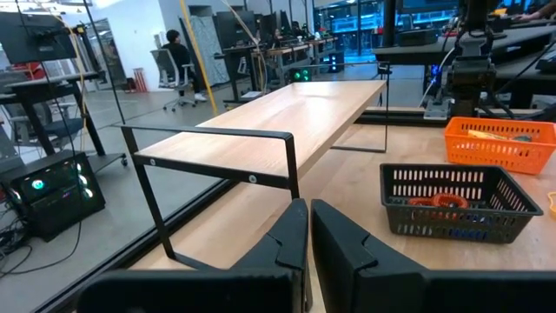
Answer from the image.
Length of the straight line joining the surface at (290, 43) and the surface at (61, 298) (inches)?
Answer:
Looks like 163.8 in.
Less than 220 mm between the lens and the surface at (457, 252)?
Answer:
nope
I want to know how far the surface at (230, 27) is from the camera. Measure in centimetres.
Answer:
384.1 cm or so.
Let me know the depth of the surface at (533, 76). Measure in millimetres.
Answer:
751 mm from the camera.
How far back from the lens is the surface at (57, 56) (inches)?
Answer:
It's 79.3 in away.
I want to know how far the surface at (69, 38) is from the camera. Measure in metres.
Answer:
Roughly 2.098 m.
